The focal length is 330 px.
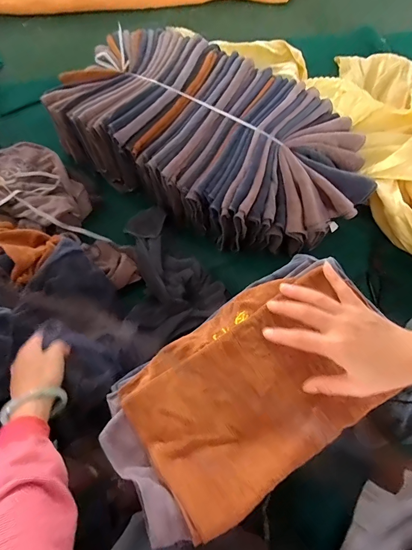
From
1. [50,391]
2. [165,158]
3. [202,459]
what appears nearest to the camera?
[202,459]

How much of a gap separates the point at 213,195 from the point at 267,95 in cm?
25.9

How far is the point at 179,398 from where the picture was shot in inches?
14.31

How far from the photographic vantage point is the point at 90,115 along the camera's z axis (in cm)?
65.0

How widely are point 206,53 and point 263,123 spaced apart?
9.11 inches

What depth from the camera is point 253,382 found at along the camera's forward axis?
36.9 cm

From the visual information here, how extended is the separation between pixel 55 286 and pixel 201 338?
0.992ft

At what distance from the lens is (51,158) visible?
80.2 centimetres

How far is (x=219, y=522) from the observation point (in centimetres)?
29.4

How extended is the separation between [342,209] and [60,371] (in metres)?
0.557

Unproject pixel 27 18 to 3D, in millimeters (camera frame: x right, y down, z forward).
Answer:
(-548, -786, 1019)

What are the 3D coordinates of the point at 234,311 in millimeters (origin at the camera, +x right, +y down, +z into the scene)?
(36, 46, 421)

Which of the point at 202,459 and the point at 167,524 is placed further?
the point at 202,459

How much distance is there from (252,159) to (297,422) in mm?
465

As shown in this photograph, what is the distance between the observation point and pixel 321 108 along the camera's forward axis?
706 mm

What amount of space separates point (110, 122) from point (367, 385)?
2.025 ft

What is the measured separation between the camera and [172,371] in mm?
378

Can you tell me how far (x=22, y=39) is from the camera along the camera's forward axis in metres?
0.955

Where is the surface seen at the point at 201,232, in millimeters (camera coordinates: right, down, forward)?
(-9, -95, 746)

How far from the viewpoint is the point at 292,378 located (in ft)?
1.241

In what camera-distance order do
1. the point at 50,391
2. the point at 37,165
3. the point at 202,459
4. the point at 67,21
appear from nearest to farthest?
the point at 202,459
the point at 50,391
the point at 37,165
the point at 67,21

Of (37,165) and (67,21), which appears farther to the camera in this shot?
(67,21)

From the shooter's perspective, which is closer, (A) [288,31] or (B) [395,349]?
(B) [395,349]
